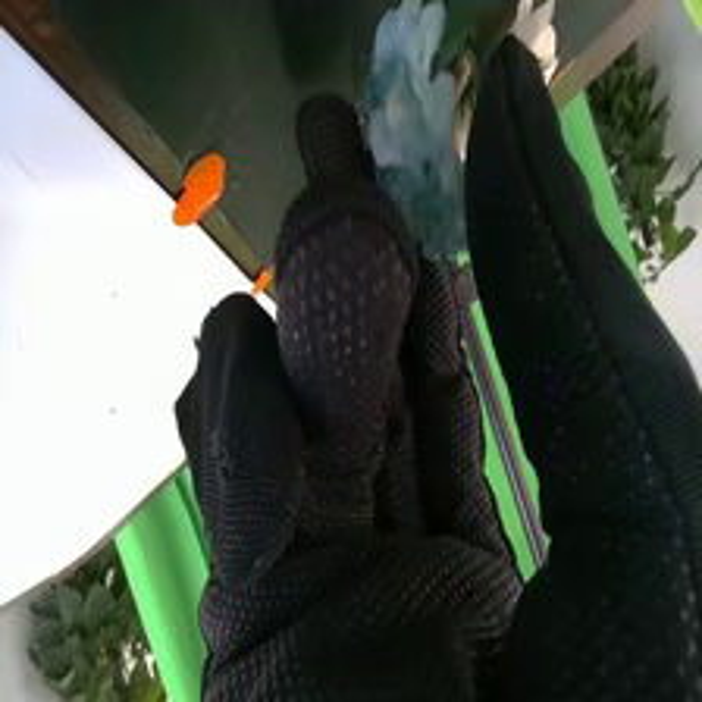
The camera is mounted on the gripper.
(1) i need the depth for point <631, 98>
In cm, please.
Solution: Looks like 280.5 centimeters.
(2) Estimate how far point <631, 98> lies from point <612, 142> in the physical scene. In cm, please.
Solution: They're about 24.1 centimeters apart.
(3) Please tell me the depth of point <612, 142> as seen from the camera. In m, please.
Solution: That's 2.816 meters.
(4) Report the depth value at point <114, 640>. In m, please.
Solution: It's roughly 2.350 meters from the lens.
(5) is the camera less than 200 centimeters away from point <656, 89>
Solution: no
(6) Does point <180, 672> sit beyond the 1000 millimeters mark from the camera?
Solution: yes
